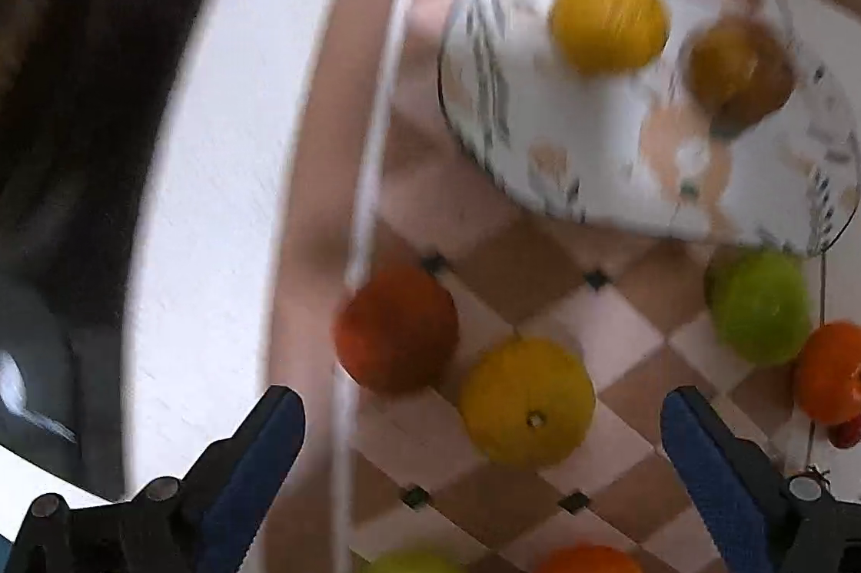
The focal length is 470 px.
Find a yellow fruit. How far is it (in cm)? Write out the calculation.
Pixel: (527, 399)
Opposite edges: (469, 436), (586, 370)
Apparent size = sqrt((586 - 469)^2 + (436 - 370)^2) = 134 px
Actual size: about 5.6 cm
Distance from the camera = focal length * actual size / apparent size = 470 * 5.6 / 134 = 19.6 cm
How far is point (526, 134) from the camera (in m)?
0.240
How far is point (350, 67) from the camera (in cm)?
24.4
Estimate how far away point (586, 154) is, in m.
0.242
